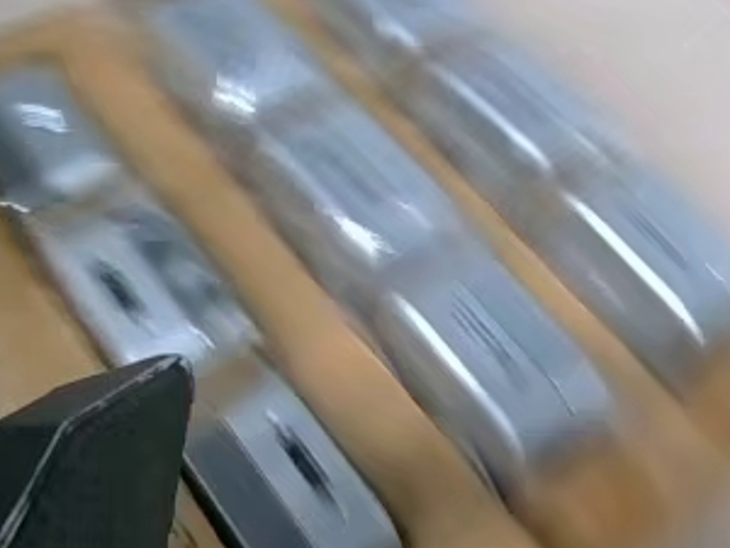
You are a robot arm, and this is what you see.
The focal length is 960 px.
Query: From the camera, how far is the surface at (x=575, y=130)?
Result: 22.2 centimeters
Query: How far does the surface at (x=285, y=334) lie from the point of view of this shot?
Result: 19.2 centimeters
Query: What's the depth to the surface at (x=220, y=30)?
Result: 23.3 centimeters
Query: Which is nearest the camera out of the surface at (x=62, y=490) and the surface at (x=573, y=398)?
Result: The surface at (x=62, y=490)
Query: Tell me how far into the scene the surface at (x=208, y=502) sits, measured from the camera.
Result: 16.5 centimeters
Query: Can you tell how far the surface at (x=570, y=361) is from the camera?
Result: 18.5 centimeters
